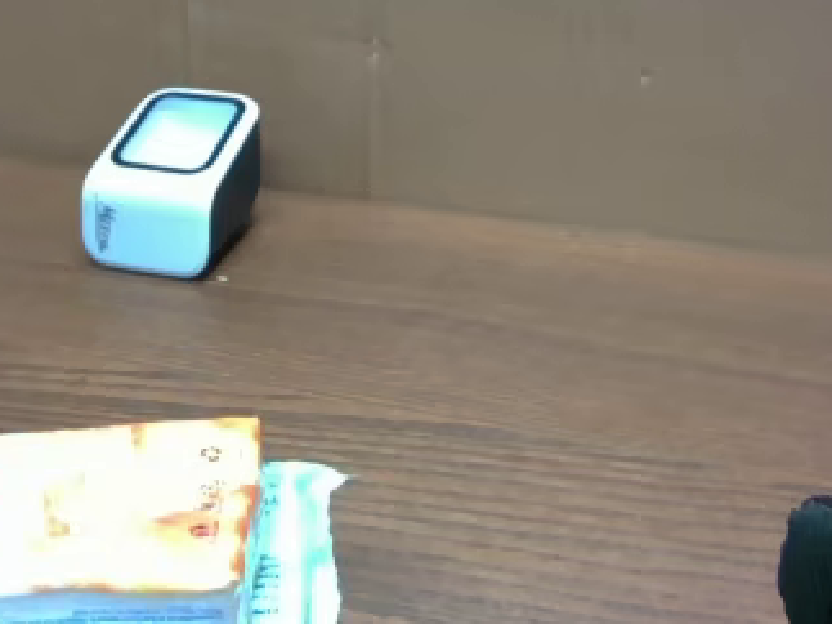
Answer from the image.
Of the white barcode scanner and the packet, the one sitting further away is the white barcode scanner.
